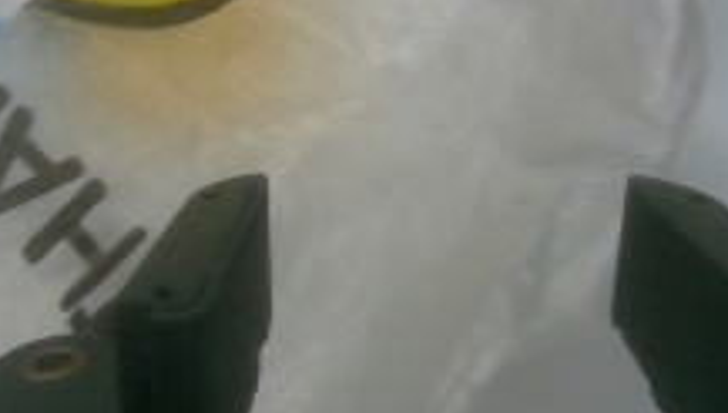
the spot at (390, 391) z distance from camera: 174 mm
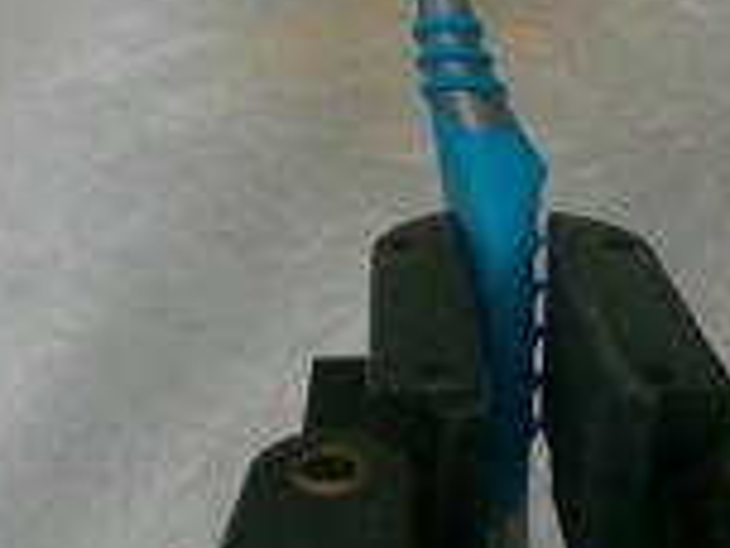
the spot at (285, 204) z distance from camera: 215 mm
